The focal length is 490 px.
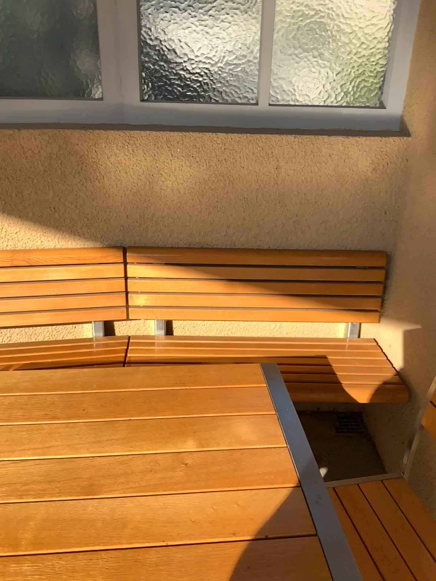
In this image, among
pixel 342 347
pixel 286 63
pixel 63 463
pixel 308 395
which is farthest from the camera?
pixel 342 347

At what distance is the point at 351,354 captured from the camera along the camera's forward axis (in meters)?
2.01

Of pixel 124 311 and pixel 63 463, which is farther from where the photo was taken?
pixel 124 311

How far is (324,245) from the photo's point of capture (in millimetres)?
2027

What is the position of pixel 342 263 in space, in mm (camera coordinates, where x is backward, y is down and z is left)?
(-2000, -105, -510)

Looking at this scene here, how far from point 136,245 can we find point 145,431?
3.43 ft

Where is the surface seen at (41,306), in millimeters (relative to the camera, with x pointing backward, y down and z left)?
(-1957, 71, 717)

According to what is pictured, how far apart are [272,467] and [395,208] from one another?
1318 millimetres

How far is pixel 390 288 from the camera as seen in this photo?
2027 mm

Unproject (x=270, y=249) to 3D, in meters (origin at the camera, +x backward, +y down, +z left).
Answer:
(-2.01, -0.16, -0.21)

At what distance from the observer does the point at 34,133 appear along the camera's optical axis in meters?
1.78

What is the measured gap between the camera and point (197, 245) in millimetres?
2012

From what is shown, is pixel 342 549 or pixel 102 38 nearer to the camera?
pixel 342 549

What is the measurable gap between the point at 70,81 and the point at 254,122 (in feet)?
2.42

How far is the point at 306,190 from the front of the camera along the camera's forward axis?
1.93 metres

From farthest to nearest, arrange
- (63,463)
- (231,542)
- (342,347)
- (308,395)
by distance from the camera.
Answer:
(342,347) → (308,395) → (63,463) → (231,542)

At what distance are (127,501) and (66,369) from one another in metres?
0.51

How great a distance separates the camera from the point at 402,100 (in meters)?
1.87

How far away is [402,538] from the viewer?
121 centimetres

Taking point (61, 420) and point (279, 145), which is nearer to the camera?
point (61, 420)

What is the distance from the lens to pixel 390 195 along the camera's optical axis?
1943 millimetres

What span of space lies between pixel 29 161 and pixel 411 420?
170cm

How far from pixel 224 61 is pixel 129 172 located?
0.58 metres
